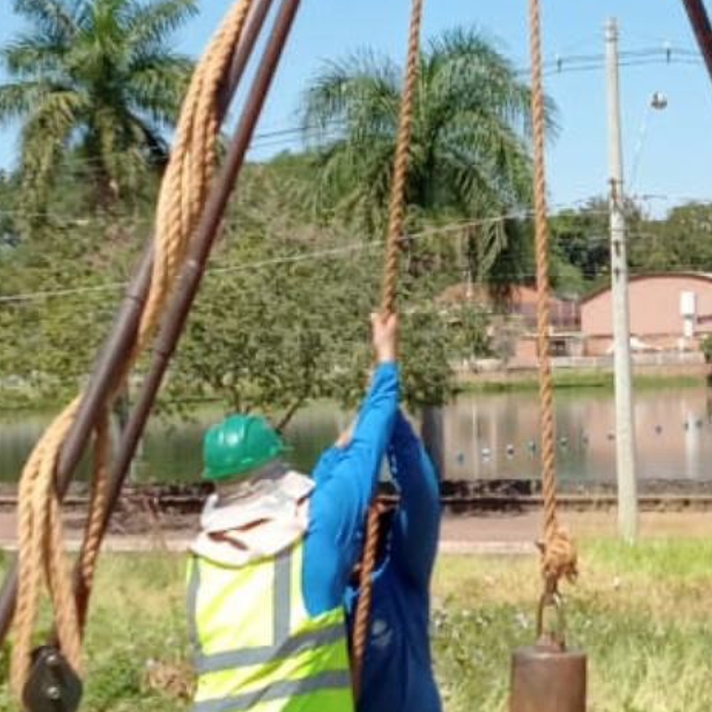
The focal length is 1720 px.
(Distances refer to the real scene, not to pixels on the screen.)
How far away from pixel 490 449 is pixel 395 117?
50.0 ft

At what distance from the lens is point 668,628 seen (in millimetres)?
11150

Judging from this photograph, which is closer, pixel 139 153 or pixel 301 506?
pixel 301 506

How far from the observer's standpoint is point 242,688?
3.98 meters

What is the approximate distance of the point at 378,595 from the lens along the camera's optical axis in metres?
4.39

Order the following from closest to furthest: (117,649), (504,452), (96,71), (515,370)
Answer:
(117,649)
(96,71)
(504,452)
(515,370)

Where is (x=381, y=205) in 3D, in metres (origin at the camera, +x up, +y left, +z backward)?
(2.39, -0.41, -27.32)

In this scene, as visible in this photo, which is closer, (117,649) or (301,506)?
(301,506)

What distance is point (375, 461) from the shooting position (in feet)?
13.2

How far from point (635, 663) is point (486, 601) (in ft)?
15.8

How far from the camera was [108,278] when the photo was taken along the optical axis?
28.4 meters

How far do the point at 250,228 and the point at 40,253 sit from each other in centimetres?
641

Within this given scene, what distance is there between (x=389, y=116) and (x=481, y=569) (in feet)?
39.9

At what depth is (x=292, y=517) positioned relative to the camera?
159 inches

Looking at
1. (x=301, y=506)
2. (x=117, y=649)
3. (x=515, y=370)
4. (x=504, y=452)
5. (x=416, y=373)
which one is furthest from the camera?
(x=515, y=370)

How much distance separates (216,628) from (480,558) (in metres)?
15.5

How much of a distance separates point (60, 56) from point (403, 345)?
403 inches

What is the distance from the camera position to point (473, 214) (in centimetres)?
2725

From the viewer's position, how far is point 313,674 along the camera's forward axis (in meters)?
3.99

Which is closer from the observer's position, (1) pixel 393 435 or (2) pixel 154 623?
(1) pixel 393 435

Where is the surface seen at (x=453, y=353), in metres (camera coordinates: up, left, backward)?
(0.04, -1.51, -26.40)

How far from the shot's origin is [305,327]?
84.9 ft

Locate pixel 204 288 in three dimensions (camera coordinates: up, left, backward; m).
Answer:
(1.02, 2.27, -26.12)
